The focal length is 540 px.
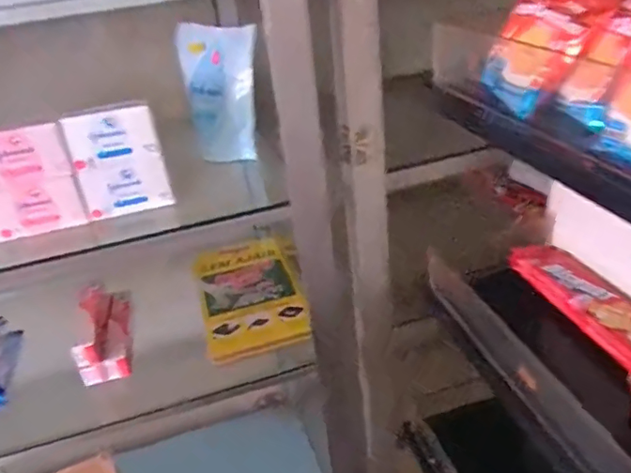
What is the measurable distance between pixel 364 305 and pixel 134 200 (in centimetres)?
29.6

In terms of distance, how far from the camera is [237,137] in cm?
67.7

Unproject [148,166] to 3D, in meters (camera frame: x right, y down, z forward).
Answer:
(-0.178, -0.075, 0.577)

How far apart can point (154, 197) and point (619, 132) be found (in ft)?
1.444

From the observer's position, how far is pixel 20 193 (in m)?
0.531

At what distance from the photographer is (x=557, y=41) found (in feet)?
1.170

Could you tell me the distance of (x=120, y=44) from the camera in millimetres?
782

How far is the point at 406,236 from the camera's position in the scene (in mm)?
639

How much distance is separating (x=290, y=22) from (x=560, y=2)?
20.7 centimetres

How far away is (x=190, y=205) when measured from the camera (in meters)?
1.216

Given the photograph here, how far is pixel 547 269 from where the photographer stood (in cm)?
52.7

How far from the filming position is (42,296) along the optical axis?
3.082ft

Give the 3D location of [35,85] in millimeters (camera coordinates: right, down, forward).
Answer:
(-332, -178, 638)

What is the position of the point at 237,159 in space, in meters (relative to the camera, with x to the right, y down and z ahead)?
(-0.100, -0.099, 0.690)

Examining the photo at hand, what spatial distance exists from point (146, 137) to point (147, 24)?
364mm

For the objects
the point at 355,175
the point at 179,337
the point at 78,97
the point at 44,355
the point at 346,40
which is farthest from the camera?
the point at 44,355

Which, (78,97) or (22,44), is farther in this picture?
(78,97)

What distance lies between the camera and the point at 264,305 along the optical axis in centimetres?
75.6

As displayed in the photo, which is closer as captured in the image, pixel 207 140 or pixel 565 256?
pixel 565 256

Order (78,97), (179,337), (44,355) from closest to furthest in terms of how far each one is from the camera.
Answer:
(78,97) → (179,337) → (44,355)

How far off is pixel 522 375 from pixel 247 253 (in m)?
0.531

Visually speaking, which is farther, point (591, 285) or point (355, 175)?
point (355, 175)

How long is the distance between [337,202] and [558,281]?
23.2cm
